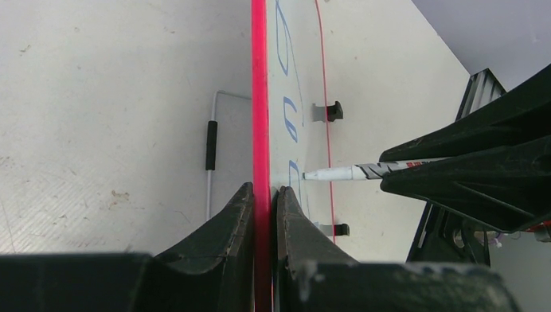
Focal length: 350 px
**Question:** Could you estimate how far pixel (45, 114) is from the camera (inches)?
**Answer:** Around 11.8 inches

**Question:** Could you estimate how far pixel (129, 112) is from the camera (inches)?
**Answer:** Around 13.2 inches

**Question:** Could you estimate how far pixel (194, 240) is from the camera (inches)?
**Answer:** Around 3.4 inches

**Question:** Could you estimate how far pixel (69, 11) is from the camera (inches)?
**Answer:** Around 12.9 inches

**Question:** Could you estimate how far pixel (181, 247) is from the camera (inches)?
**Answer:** Around 3.2 inches

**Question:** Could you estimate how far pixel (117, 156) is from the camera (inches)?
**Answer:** Around 12.7 inches

